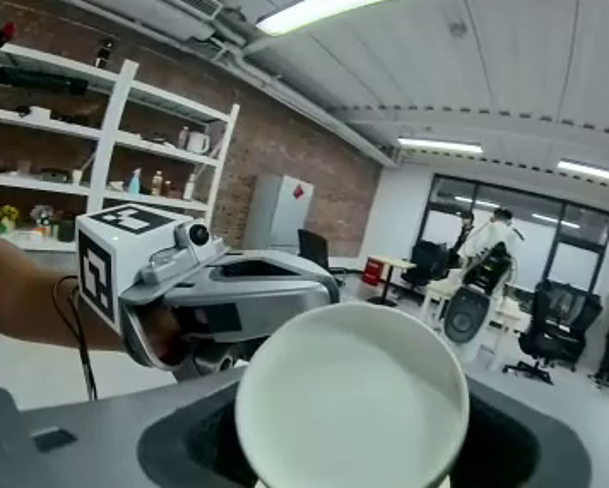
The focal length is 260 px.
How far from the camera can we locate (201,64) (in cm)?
256.6

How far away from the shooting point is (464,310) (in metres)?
1.91

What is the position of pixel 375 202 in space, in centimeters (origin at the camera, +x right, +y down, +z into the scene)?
(158.1, -93.0, 564.6)

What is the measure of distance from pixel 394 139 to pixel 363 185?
1155 millimetres

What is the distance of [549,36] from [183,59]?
340.1cm

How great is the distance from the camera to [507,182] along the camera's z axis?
12.343 feet

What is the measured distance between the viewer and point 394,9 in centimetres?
152.1

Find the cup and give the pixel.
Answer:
(351, 423)

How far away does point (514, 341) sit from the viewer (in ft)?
10.40

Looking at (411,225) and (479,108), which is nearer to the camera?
(479,108)

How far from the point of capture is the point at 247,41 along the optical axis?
7.881 ft

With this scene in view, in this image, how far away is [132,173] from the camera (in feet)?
8.11

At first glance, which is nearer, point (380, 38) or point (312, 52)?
point (380, 38)

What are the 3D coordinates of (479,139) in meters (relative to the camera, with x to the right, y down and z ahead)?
(2.657, -1.644, 3.250)

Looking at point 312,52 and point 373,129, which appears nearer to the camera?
point 312,52

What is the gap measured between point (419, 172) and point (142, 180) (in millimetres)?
4829

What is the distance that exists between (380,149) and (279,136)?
2.48 metres

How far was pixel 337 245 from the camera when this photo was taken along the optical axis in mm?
5206
